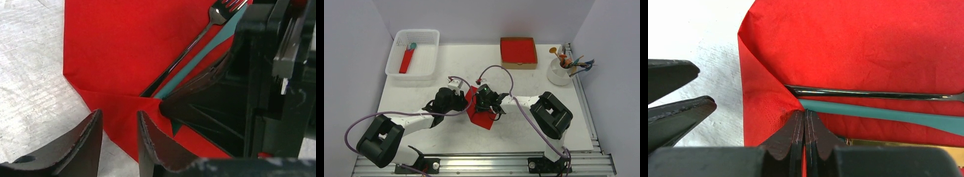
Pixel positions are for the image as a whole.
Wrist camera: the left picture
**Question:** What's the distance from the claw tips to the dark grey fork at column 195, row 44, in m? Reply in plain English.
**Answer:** Measured at the fingertips, my distance to the dark grey fork at column 195, row 44 is 0.125 m.

